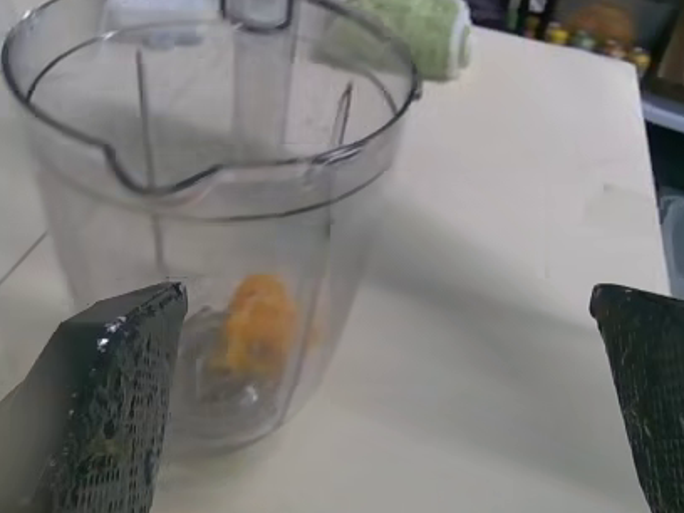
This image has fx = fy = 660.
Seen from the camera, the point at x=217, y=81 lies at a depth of 26.9 centimeters.
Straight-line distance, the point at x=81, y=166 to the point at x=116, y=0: 9.9 centimeters.
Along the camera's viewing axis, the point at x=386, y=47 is 22.3 centimeters out.
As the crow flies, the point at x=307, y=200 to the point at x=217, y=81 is 11.8 centimeters.
